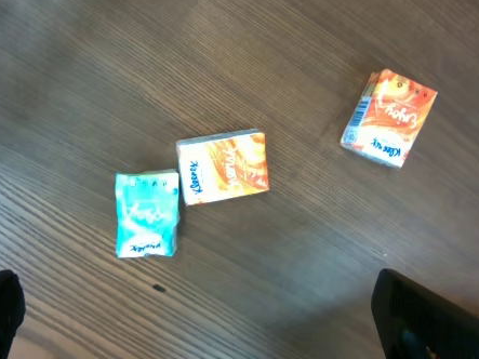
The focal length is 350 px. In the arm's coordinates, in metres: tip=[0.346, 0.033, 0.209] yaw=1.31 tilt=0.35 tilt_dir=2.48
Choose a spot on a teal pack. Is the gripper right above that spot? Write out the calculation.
Teal pack: at (148, 189)
Where the gripper would land: (164, 175)
Offset right in the image ≈ -0.013 m
Offset up in the image ≈ -0.011 m
Image right, in the arm's axes = (cos(yaw), sin(yaw)) = (cos(1.31), sin(1.31)) = (0.258, 0.966)
Image up, in the arm's axes = (-sin(yaw), cos(yaw)) = (-0.966, 0.258)
Move = offset right × image right + offset up × image up = -0.013 × (0.258, 0.966) + (-0.011) × (-0.966, 0.258) = (0.007, -0.015) m
Target = tip + move = (0.346, 0.033) + (0.007, -0.015) = (0.353, 0.018) m
Distance to move = √(0.007² + (-0.015)²) = 0.017 m
Lined up (within 0.02 m)? 0.017 < 0.02, so yes
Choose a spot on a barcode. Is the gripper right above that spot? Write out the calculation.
Barcode: at (360, 111)
Where the gripper would land: (164, 175)
Offset right in the image ≈ 0.175 m
Offset up in the image ≈ 0.052 m
Image right, in the arm's axes = (cos(yaw), sin(yaw)) = (cos(1.31), sin(1.31)) = (0.258, 0.966)
Image up, in the arm's axes = (-sin(yaw), cos(yaw)) = (-0.966, 0.258)
Move = offset right × image right + offset up × image up = 0.175 × (0.258, 0.966) + 0.052 × (-0.966, 0.258) = (-0.005, 0.182) m
Target = tip + move = (0.346, 0.033) + (-0.005, 0.182) = (0.341, 0.215) m
Distance to move = √((-0.005)² + 0.182²) = 0.182 m
Lined up (within 0.02 m)? 0.182 ≥ 0.02, so no
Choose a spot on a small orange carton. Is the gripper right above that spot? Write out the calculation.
Small orange carton: at (390, 111)
Where the gripper would land: (164, 175)
Offset right in the image ≈ 0.193 m
Offset up in the image ≈ 0.052 m
Image right, in the arm's axes = (cos(yaw), sin(yaw)) = (cos(1.31), sin(1.31)) = (0.258, 0.966)
Image up, in the arm's axes = (-sin(yaw), cos(yaw)) = (-0.966, 0.258)
Move = offset right × image right + offset up × image up = 0.193 × (0.258, 0.966) + 0.052 × (-0.966, 0.258) = (0.000, 0.200) m
Target = tip + move = (0.346, 0.033) + (0.000, 0.200) = (0.346, 0.233) m
Distance to move = √(0.000² + 0.200²) = 0.200 m
Lined up (within 0.02 m)? 0.200 ≥ 0.02, so no
